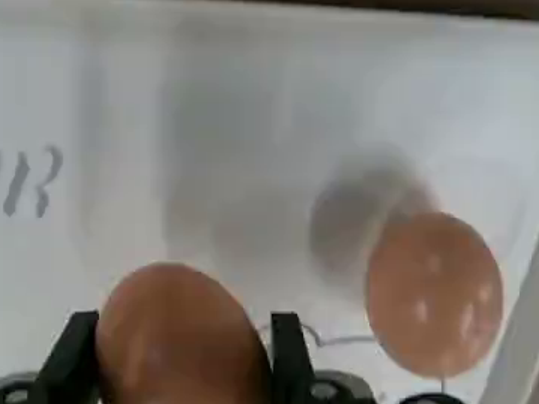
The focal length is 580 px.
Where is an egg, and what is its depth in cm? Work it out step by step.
Pixel: (434, 281)
Opposite edges: (434, 212), (434, 377)
Size in pixels = 377 - 212 = 165 px
True size ≈ 5.2 cm
Distance = focal length * true size / size in pixels = 580 * 5.2 / 165 = 18.3 cm
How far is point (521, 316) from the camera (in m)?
0.233
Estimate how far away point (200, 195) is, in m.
0.186
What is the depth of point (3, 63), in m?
0.160
